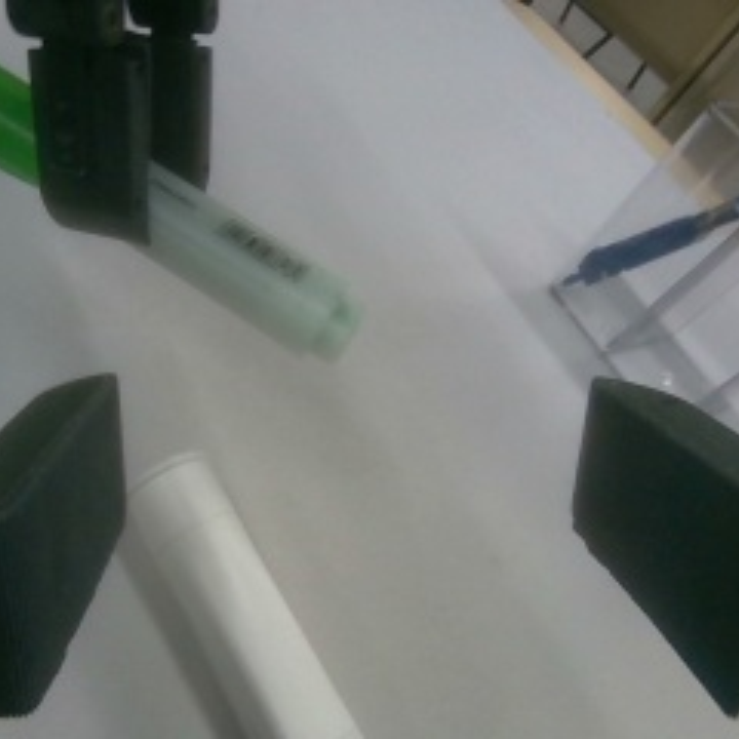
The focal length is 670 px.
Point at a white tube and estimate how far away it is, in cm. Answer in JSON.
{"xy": [272, 678], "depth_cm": 15.3}
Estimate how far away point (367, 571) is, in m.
0.200
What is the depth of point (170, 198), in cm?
15.6
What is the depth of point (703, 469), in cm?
7.5
